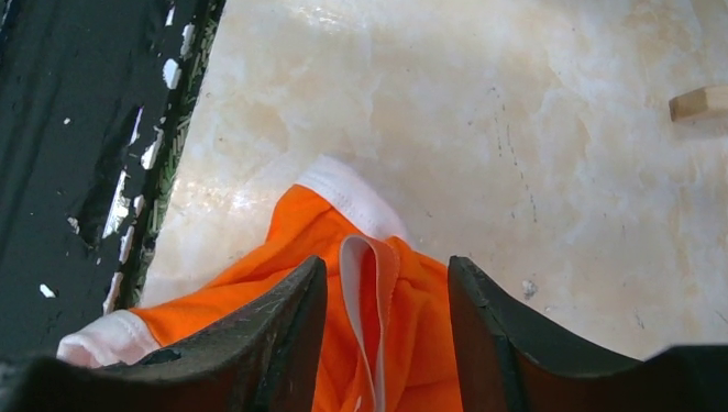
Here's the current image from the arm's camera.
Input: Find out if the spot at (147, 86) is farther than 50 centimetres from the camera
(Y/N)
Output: N
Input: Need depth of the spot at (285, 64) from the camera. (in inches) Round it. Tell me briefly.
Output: Looking through the camera, the spot at (285, 64) is about 8 inches away.
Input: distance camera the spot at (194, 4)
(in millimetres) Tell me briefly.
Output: The distance from the camera to the spot at (194, 4) is 203 millimetres.
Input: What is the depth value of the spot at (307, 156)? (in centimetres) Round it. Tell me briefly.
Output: Seen from the camera, the spot at (307, 156) lies at a depth of 21 centimetres.
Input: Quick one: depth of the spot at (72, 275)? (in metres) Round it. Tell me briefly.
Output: The spot at (72, 275) sits 0.19 metres from the camera.
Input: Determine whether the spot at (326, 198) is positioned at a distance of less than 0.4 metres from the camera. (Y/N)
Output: Y
